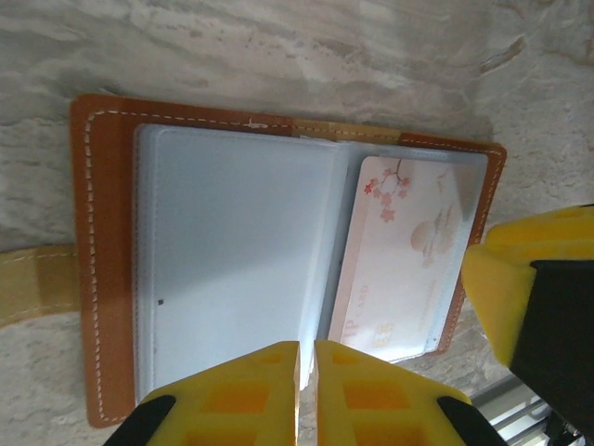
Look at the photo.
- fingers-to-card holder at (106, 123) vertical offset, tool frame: 0.055 m up
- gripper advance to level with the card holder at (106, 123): 0.023 m
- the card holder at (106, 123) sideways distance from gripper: 0.050 m to the left
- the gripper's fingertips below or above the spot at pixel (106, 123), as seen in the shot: below
